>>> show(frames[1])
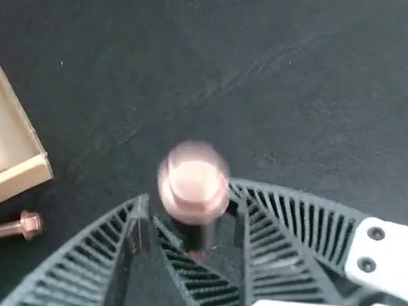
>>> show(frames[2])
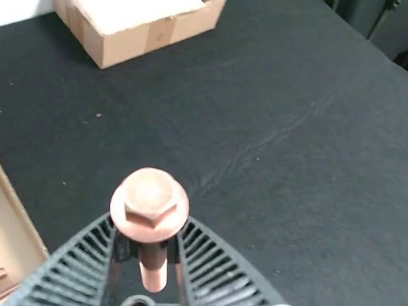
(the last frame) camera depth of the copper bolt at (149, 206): 4.0 inches
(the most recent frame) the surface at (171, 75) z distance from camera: 17.8 inches
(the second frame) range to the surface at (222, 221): 13.7 inches
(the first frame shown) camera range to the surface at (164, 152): 10.1 inches
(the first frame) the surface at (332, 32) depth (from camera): 12.4 inches
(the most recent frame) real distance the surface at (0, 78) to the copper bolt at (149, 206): 15.0 inches
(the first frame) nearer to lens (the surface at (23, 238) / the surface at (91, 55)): The surface at (23, 238)
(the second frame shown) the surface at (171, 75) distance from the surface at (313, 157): 7.7 inches
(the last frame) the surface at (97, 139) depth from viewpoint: 14.9 inches
